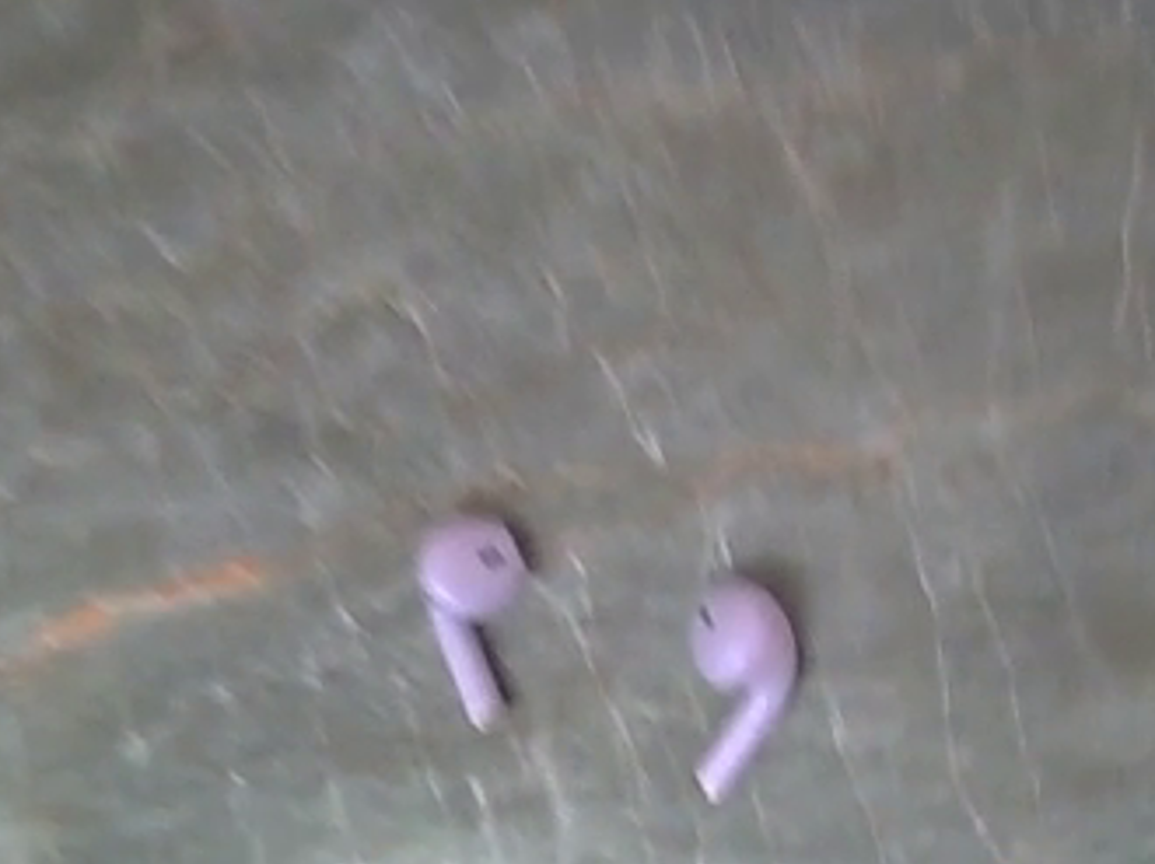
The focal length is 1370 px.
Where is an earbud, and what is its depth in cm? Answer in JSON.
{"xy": [743, 638], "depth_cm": 20.0}
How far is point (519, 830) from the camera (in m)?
0.222
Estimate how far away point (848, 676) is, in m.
0.206
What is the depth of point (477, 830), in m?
0.225
